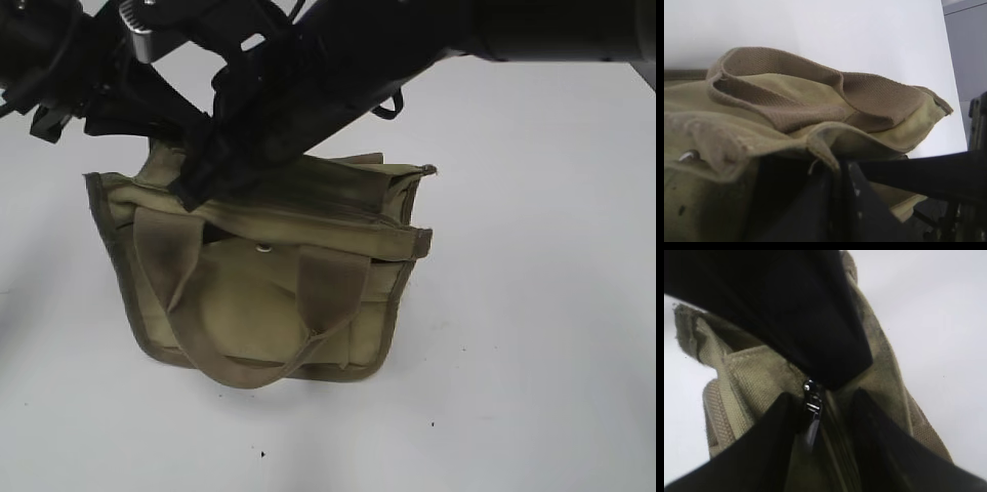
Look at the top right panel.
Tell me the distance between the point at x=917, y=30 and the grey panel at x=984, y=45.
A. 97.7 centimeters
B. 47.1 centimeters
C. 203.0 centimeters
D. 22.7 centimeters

D

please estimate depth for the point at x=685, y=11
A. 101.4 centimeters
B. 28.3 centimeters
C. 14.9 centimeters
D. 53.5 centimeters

B

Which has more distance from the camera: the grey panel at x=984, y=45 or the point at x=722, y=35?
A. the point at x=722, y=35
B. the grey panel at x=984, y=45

B

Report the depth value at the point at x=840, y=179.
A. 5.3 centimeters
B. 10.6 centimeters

B

